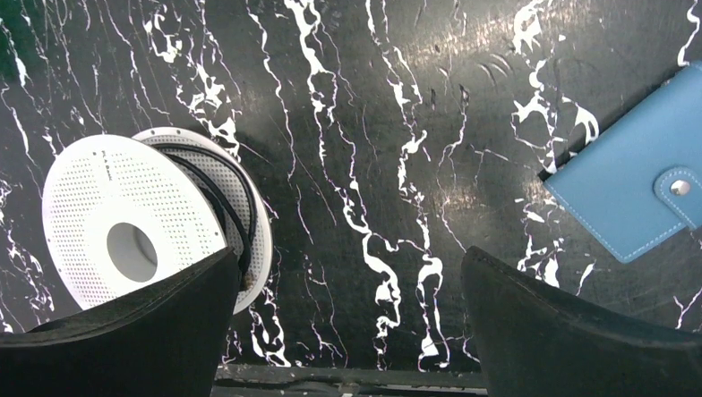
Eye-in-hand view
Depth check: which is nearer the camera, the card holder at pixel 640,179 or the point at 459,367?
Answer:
the card holder at pixel 640,179
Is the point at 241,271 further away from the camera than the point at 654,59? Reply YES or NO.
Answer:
YES
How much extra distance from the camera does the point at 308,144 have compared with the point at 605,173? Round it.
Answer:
0.08 m
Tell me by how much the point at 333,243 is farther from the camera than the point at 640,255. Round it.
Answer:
0.09 m
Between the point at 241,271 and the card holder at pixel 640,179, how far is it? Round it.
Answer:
0.32 m
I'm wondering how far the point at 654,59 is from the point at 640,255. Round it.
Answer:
0.12 m
